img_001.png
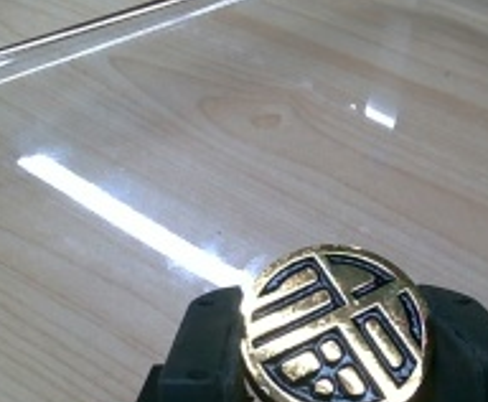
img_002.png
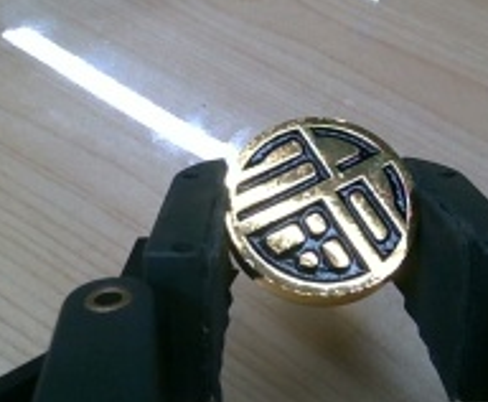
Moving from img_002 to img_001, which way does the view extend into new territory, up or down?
up

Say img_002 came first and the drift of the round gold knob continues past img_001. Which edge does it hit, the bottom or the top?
the bottom

